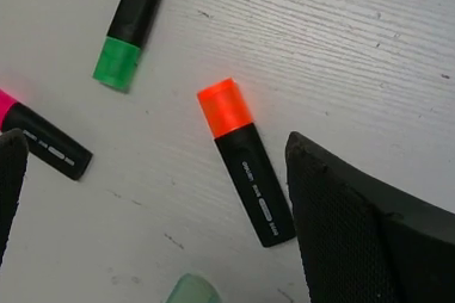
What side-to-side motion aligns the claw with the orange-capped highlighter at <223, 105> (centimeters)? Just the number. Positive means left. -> -4
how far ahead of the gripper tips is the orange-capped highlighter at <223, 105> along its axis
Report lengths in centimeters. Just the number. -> 10
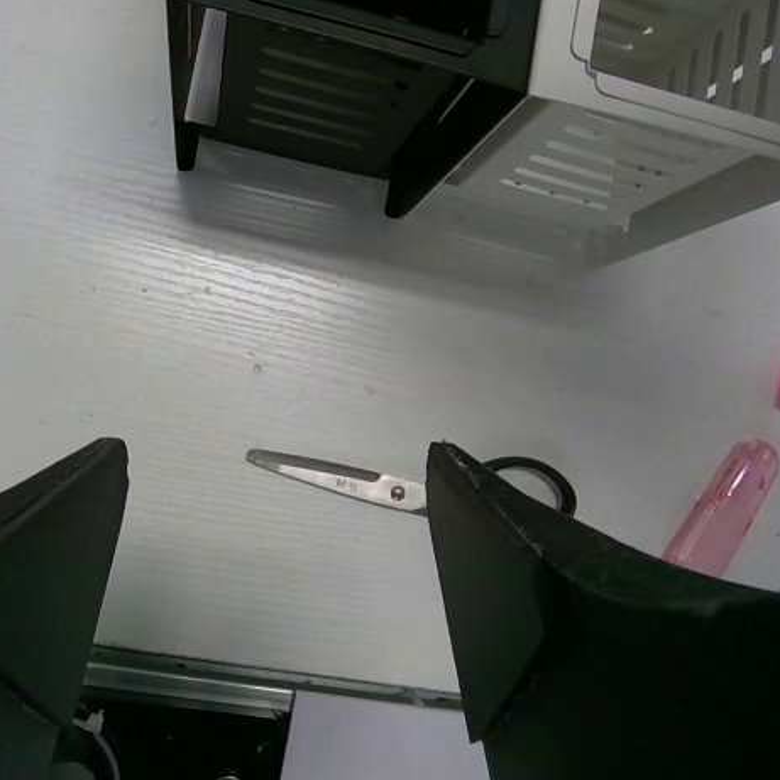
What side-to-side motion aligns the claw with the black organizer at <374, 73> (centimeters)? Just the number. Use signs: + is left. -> -3
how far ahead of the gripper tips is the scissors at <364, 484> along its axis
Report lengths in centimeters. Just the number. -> 8
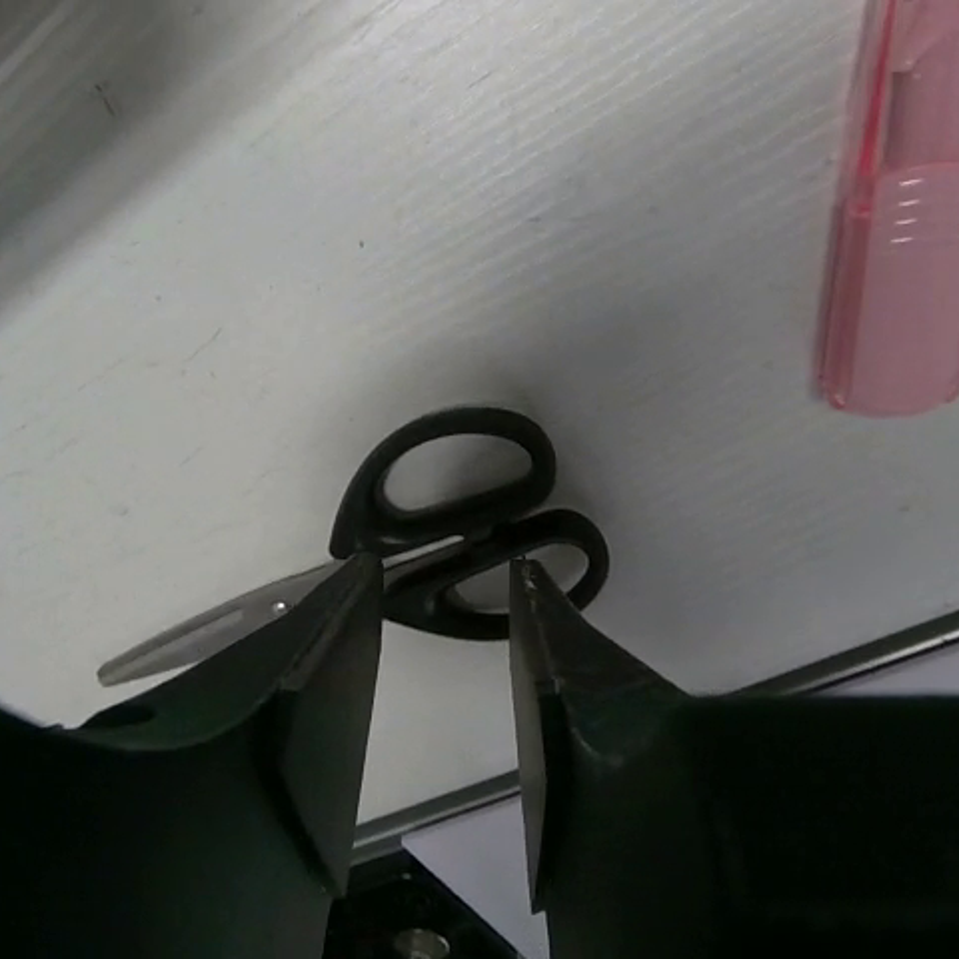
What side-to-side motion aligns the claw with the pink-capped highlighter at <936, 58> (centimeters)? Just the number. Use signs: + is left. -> -8
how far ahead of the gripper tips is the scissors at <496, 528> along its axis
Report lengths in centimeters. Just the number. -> 3
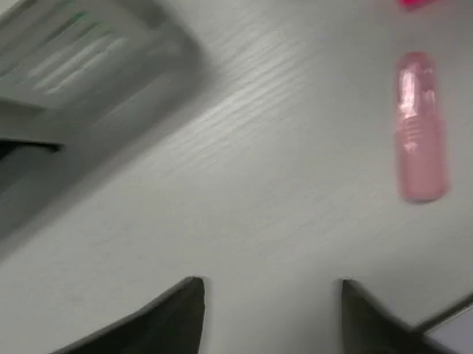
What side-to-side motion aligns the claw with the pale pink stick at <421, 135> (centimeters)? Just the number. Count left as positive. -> -8
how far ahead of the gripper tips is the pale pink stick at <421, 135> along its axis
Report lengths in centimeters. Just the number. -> 13
